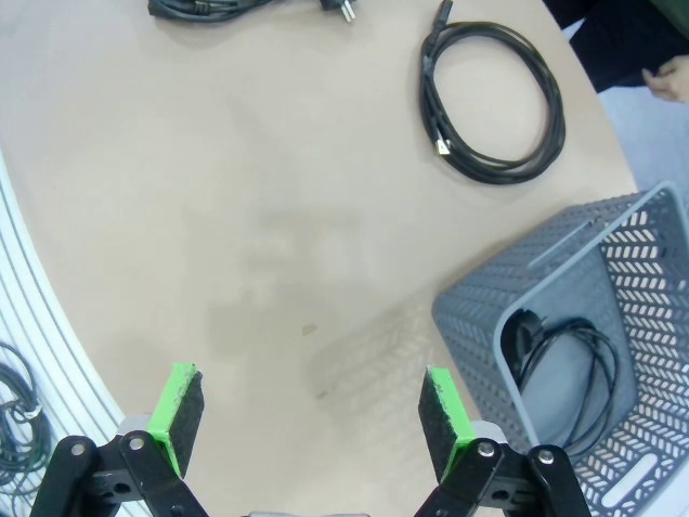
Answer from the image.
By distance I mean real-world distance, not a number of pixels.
The straight-line distance between the spot at column 411, row 231 and the spot at column 264, row 443 is 22.7 centimetres.
The range from the camera to the spot at column 203, row 389 is 30.9 centimetres.
From the lens, the spot at column 69, row 414 is about 41.9 centimetres away.
